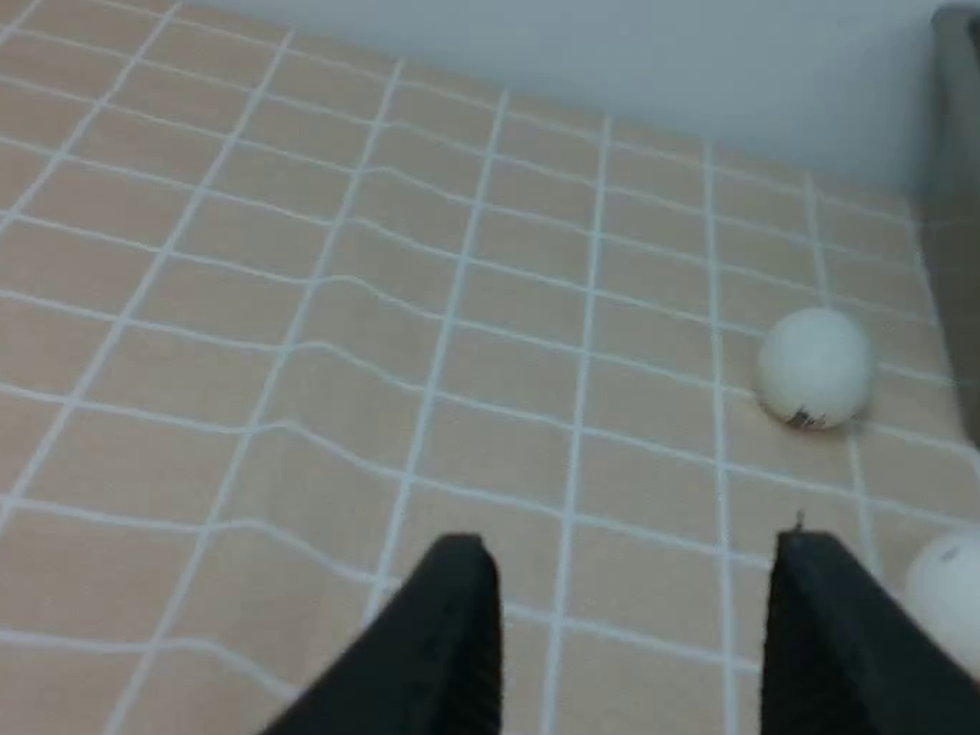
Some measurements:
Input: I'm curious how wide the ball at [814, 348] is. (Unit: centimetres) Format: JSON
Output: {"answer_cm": 3.8}
